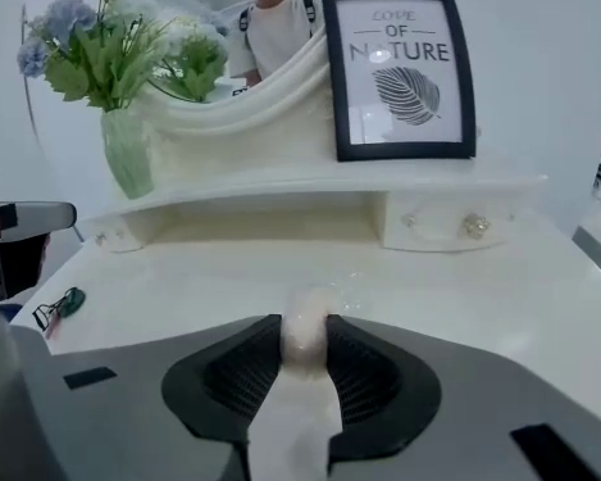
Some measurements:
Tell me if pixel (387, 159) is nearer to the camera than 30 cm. yes
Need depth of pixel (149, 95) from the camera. 21.9 cm
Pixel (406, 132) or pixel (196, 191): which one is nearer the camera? pixel (406, 132)
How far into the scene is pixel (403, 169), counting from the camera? 15.8 cm
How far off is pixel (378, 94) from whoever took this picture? 15.3 cm
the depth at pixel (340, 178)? 16.2 cm
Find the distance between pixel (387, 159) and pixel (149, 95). 37.2 cm
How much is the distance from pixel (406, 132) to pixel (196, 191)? 23.3 cm
